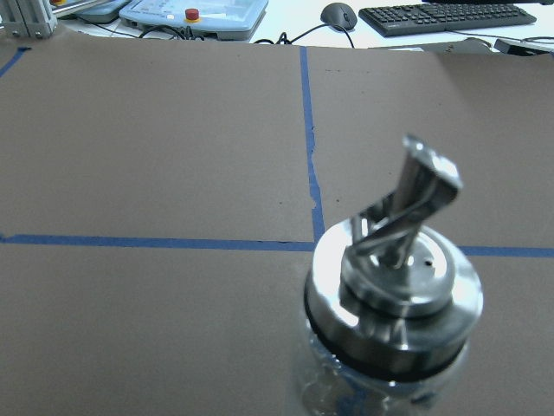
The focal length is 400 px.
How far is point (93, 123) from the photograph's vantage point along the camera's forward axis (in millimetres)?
449

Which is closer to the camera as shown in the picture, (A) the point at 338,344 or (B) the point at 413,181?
(B) the point at 413,181

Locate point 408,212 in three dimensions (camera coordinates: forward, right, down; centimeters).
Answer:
(10.4, 3.4, 0.2)

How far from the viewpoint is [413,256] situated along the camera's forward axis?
12.2cm

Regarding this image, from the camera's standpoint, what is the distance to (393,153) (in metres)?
0.44

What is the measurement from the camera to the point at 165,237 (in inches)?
13.34

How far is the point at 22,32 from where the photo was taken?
575 mm

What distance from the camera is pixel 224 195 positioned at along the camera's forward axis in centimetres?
37.9

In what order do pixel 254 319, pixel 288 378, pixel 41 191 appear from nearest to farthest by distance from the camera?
pixel 288 378 < pixel 254 319 < pixel 41 191

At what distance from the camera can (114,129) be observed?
443 mm

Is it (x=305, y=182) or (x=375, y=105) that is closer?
(x=305, y=182)

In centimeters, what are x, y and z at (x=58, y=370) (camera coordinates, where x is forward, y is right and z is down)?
(25.6, -14.1, 10.5)

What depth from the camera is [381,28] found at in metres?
0.92

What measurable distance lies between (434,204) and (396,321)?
1.55 inches

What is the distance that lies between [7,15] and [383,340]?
2.216ft

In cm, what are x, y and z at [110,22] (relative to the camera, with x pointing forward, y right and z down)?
(87.9, -36.9, -40.6)

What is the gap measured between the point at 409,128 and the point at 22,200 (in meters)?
0.41

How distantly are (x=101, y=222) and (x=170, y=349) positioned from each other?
0.456 ft

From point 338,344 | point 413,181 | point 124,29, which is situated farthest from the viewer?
point 124,29

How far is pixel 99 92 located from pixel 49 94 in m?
0.06

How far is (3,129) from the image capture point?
432mm

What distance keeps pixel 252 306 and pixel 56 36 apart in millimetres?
543

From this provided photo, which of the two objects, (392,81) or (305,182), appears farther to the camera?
(392,81)
